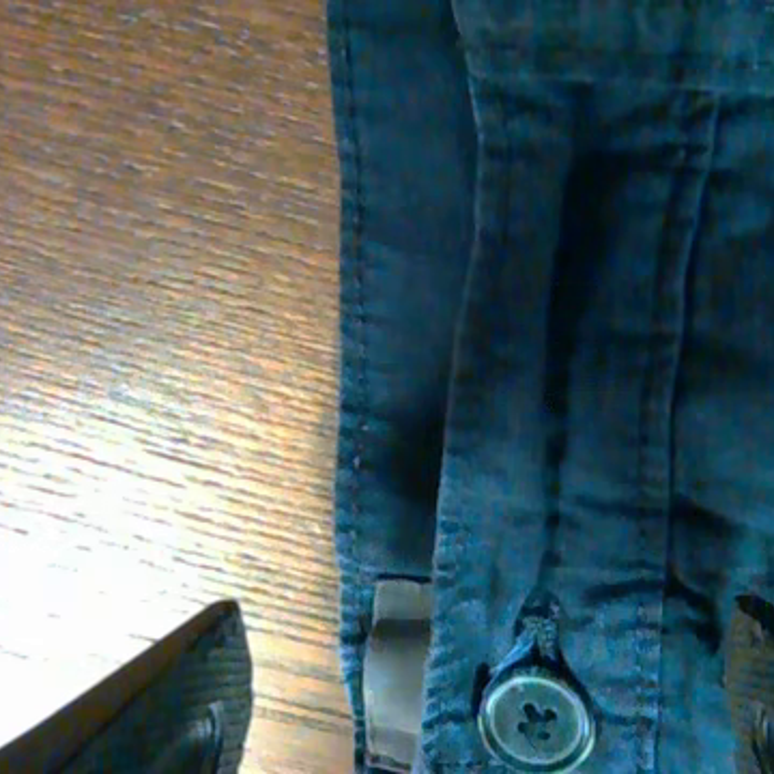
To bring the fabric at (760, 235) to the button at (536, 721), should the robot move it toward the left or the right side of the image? left
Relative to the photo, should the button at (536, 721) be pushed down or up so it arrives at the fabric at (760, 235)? up
